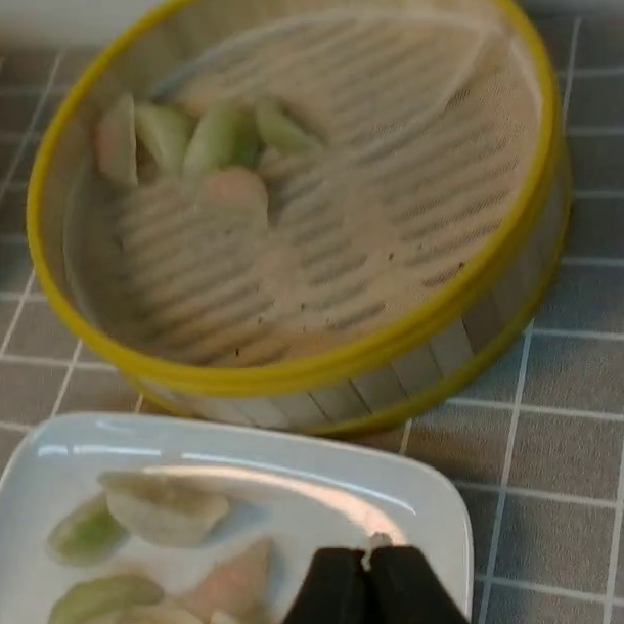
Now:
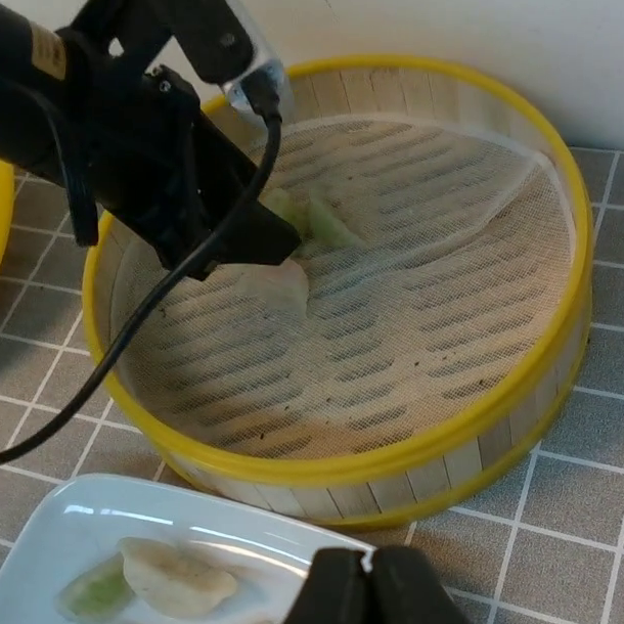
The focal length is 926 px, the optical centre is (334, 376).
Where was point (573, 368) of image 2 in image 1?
[558, 240]
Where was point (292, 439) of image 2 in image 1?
[269, 350]
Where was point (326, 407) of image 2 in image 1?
[301, 313]
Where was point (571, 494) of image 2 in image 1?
[571, 368]
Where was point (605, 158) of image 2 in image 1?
[566, 23]
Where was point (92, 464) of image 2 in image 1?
[68, 406]
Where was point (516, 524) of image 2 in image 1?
[516, 407]
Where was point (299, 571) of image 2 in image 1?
[292, 483]
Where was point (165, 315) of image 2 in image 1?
[122, 246]
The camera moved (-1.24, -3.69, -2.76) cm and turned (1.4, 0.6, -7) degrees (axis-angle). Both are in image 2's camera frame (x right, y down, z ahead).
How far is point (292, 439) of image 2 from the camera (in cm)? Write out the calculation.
Match in image 1: (269, 350)
Lens distortion: small
With the camera's turn undone = (269, 350) rotated by (-1.4, -0.6, 7) degrees = (262, 364)
Disparity in y = 364 − 439 = -75 px
Pixels from centre = 364 − 376 = -12 px
Depth = (focal length × move down − pixels from centre × move ahead) / disparity = (926 × (-3.69) − (-12) × (-2.76)) / (-75) = (-3416.94 − 33.12) / (-75) = -3450.06 / (-75) = 46.0 cm
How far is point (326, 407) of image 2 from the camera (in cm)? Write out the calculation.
Match in image 1: (301, 313)
Lens distortion: small
With the camera's turn undone = (301, 313) rotated by (-1.4, -0.6, 7) degrees = (298, 331)
Disparity in y = 331 − 407 = -76 px
Pixels from centre = 331 − 376 = -45 px
Depth = (focal length × move down − pixels from centre × move ahead) / disparity = (926 × (-3.69) − (-45) × (-2.76)) / (-76) = (-3416.94 − 124.2) / (-76) = -3541.14 / (-76) = 46.6 cm
